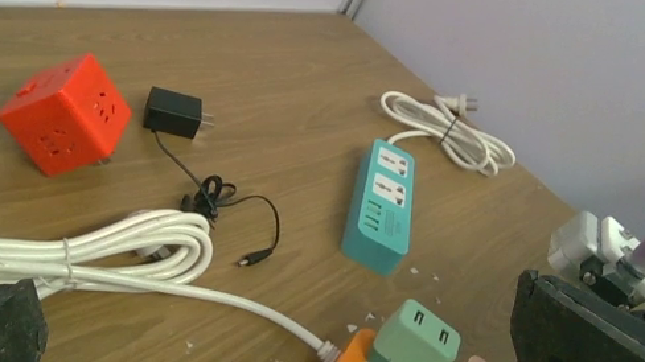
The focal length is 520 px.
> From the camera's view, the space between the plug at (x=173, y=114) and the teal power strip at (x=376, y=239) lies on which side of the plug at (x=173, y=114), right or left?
right
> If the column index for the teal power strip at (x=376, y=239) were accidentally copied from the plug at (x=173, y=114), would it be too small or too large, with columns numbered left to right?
too small
